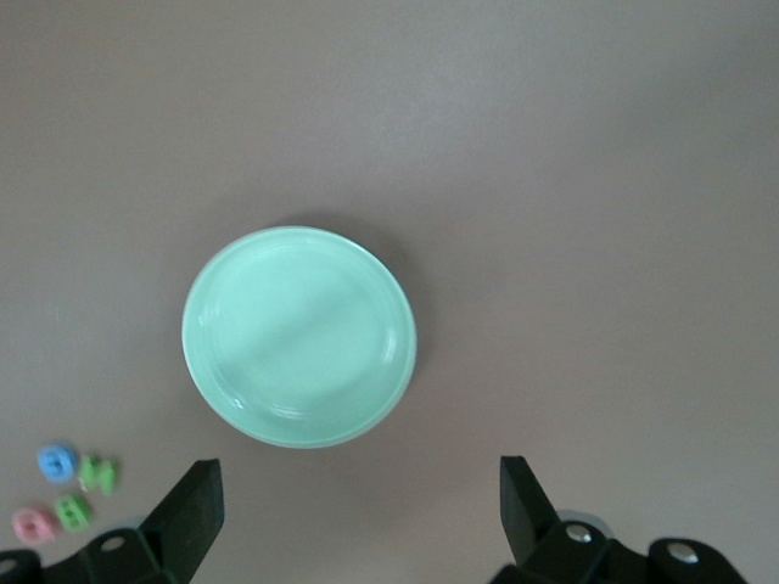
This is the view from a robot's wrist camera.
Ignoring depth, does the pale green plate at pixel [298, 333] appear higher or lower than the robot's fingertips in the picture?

higher

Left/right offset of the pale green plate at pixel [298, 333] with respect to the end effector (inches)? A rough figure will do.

3 left

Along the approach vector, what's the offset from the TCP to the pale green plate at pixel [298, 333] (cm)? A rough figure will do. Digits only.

26

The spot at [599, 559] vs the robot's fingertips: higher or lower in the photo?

lower

